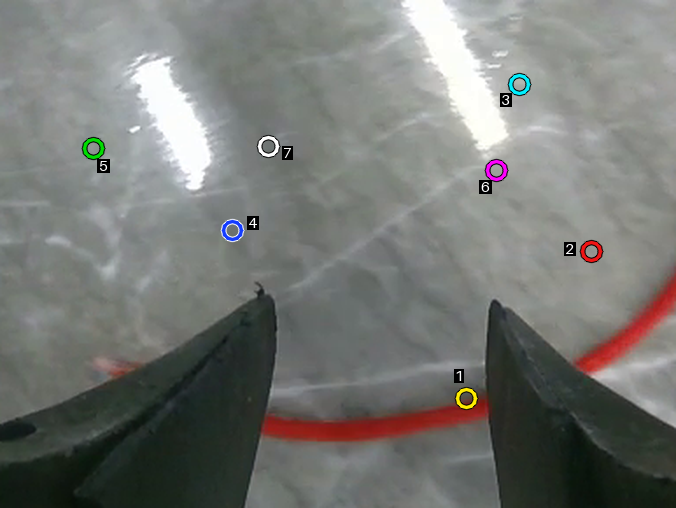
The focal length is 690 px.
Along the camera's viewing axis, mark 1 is 8.7 in out.
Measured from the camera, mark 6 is 8.2 in away.
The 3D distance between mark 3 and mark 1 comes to 3.9 in.
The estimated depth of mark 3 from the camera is 8.0 in.
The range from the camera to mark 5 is 8.7 in.
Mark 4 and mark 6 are 3.3 in apart.
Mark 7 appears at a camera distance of 8.4 in.
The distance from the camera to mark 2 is 8.3 in.
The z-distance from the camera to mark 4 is 8.7 in.
